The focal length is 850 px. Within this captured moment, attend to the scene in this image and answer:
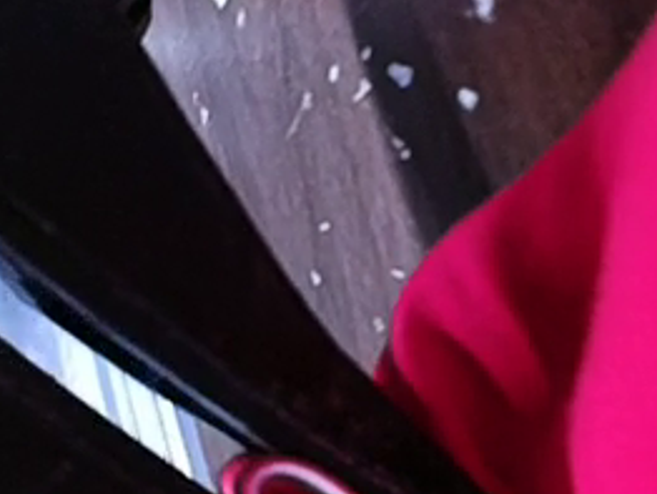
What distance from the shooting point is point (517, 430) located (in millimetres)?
81

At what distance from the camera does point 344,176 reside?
13.3 cm

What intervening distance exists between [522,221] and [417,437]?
0.024 m

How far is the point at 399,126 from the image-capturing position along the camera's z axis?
0.390ft

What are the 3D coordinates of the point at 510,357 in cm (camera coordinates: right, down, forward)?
(1.8, 1.1, 8.2)

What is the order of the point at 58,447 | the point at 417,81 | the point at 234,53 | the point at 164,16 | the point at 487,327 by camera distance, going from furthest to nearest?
1. the point at 164,16
2. the point at 234,53
3. the point at 417,81
4. the point at 487,327
5. the point at 58,447

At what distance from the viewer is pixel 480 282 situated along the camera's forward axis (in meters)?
0.086

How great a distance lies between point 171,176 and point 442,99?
0.055 metres

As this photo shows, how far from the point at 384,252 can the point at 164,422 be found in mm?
131

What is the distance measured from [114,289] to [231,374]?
0.011m

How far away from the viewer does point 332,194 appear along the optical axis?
13.8 cm

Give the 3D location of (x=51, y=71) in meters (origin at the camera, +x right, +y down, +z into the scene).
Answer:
(-0.020, -0.013, 0.059)

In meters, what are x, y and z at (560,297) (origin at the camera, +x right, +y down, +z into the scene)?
(0.021, 0.005, 0.076)

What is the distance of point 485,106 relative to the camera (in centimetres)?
10.2

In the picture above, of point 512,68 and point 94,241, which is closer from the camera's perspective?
point 94,241

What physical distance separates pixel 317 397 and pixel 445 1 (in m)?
0.061

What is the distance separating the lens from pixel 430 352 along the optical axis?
3.58 inches

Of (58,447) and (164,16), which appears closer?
(58,447)

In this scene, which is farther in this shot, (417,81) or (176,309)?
(417,81)

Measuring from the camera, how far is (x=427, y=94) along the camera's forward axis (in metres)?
0.112

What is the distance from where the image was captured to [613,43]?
0.083 meters

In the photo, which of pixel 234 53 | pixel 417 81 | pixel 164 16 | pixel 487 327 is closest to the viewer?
pixel 487 327
